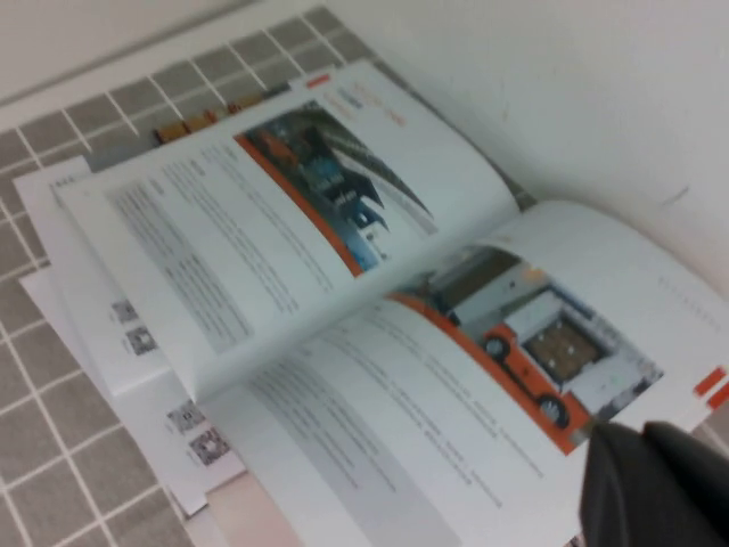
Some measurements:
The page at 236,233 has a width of 28.0cm.
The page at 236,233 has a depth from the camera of 49.5cm.
